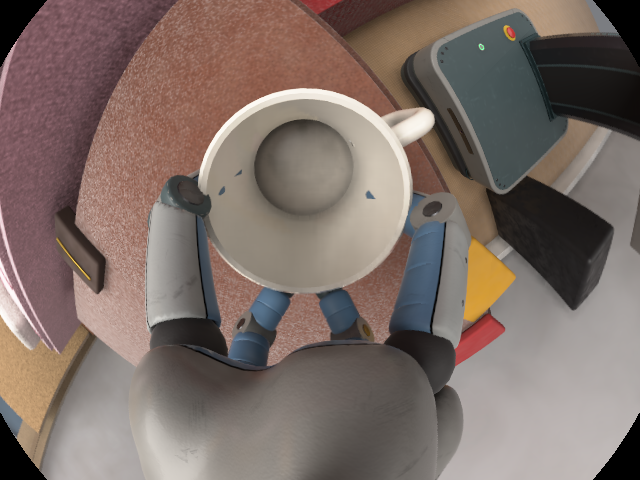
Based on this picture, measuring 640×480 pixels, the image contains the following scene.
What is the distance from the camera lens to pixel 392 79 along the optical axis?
1.752 ft

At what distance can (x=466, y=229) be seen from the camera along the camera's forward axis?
0.07 m

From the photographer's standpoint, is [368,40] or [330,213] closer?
[330,213]

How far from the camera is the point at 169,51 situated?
0.15 m

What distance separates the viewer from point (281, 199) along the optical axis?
17.3 centimetres

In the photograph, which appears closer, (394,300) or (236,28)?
(236,28)

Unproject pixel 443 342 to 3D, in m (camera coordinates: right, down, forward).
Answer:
(0.031, 0.026, 0.045)

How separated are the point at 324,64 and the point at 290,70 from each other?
36mm

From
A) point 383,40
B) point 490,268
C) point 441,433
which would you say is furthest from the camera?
point 383,40

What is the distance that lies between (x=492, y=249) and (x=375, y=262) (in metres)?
1.06

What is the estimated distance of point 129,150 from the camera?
204 mm

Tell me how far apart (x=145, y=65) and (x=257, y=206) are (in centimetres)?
26.4

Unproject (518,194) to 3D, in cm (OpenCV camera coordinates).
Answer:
(71.4, -16.4, 54.7)

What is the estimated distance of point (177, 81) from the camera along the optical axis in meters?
0.17

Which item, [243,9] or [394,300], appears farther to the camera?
[394,300]

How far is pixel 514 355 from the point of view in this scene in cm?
48.3

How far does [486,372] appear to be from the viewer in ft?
1.73

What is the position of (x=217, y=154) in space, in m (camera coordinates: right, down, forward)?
(-0.040, -0.033, 0.074)

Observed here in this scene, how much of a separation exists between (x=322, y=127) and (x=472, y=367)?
910mm

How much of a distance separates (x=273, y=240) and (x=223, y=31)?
0.24m

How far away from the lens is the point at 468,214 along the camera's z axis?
77.1cm

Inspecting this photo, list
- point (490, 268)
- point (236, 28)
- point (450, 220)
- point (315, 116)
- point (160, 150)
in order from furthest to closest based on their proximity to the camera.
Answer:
1. point (490, 268)
2. point (160, 150)
3. point (236, 28)
4. point (315, 116)
5. point (450, 220)
